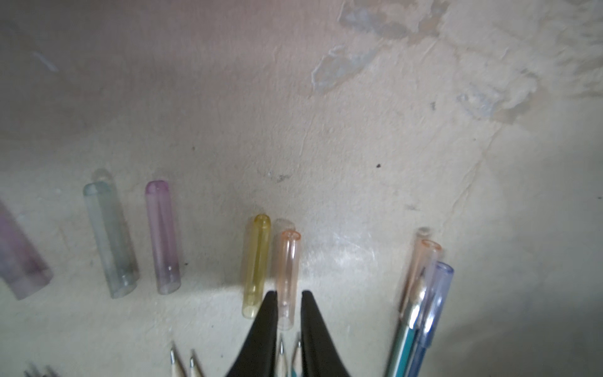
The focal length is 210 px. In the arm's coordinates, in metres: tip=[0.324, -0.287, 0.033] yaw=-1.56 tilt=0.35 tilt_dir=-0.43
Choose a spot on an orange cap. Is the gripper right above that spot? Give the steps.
Orange cap: pixel (287, 277)
Where the gripper would land: (291, 302)
Offset right in the image ~ 0.001 m
Offset up in the image ~ 0.002 m
Image right, in the arm's axes = (cos(yaw), sin(yaw)) = (cos(-1.56), sin(-1.56)) = (0.011, -1.000)
Image up, in the arm's axes = (-sin(yaw), cos(yaw)) = (1.000, 0.011)
Move = offset right * image right + offset up * image up = 0.001 * (0.011, -1.000) + 0.002 * (1.000, 0.011) = (0.002, -0.001) m
New position = tip + move = (0.324, -0.287) + (0.002, -0.001) = (0.326, -0.288) m
Distance to move = sqrt(0.002**2 + (-0.001)**2) = 0.002 m
Lined up (within 0.02 m)? 0.002 < 0.02, so yes
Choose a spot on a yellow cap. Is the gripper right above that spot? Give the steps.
Yellow cap: pixel (256, 264)
Where the gripper would land: (291, 302)
Offset right in the image ~ -0.016 m
Offset up in the image ~ 0.010 m
Image right, in the arm's axes = (cos(yaw), sin(yaw)) = (cos(-1.56), sin(-1.56)) = (0.011, -1.000)
Image up, in the arm's axes = (-sin(yaw), cos(yaw)) = (1.000, 0.011)
Move = offset right * image right + offset up * image up = -0.016 * (0.011, -1.000) + 0.010 * (1.000, 0.011) = (0.010, 0.016) m
New position = tip + move = (0.324, -0.287) + (0.010, 0.016) = (0.334, -0.271) m
Distance to move = sqrt(0.010**2 + 0.016**2) = 0.019 m
Lined up (within 0.02 m)? 0.019 < 0.02, so yes
